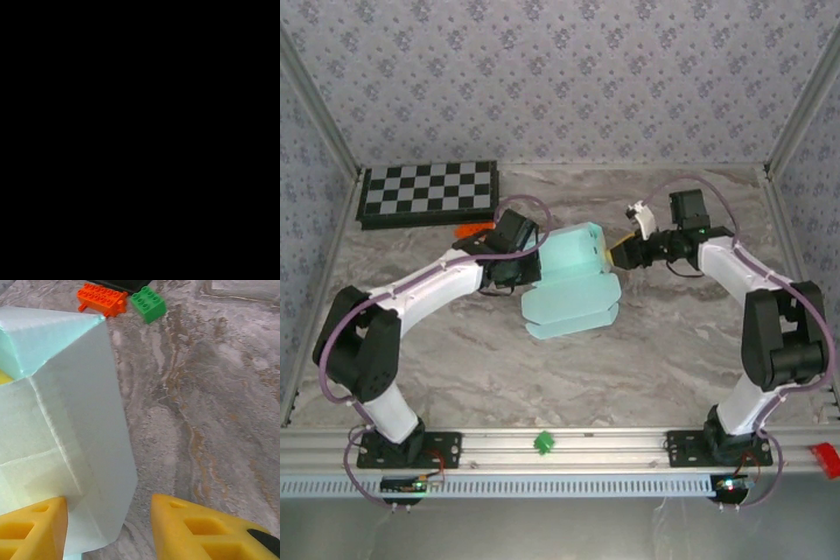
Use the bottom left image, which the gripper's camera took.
Q: For the orange brick at [102, 297], what's the left/right correction for the gripper, in inches?
A: Left: 0.2 in.
Q: For the green brick at [147, 304], what's the left/right correction for the gripper?
A) right: 2.2 in
B) left: 2.2 in
A: A) right: 2.2 in
Q: how far in front of the tool tip is the green brick at [147, 304], along the approach
A) 3.0 in
B) 5.7 in
C) 10.8 in
A: C) 10.8 in
Q: Approach-axis distance from fingertips to the orange brick at [102, 297], please.
A) 21.1 in
B) 13.3 in
A: B) 13.3 in
